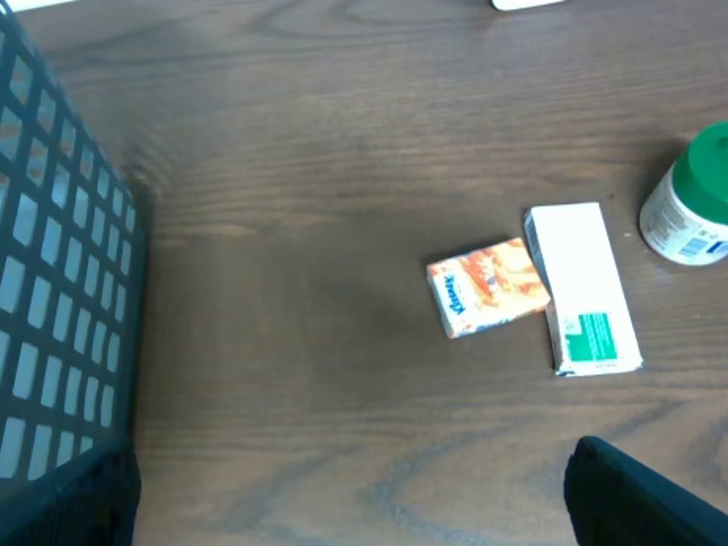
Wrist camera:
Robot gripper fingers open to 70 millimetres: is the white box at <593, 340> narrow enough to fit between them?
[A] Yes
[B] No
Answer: A
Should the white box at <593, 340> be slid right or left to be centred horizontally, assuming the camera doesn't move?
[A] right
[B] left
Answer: B
